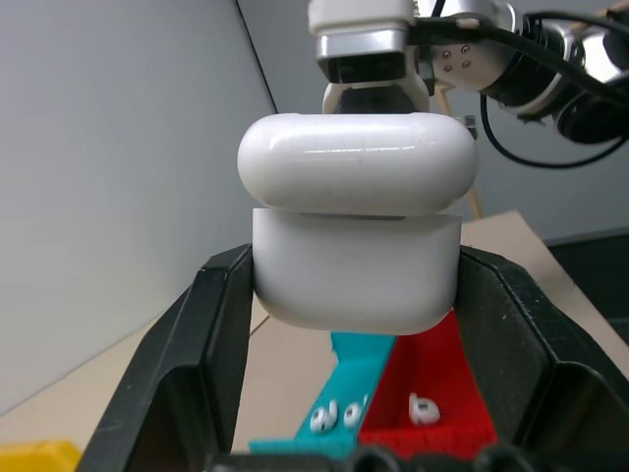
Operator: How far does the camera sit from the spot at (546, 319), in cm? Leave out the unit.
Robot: 6.4
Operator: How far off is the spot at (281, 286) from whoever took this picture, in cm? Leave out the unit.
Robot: 9.3
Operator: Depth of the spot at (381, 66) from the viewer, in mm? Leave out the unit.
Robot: 160
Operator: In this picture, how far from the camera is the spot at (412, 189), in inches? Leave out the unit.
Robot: 3.0
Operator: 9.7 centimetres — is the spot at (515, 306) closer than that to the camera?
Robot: yes
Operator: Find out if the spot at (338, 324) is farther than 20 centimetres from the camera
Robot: no
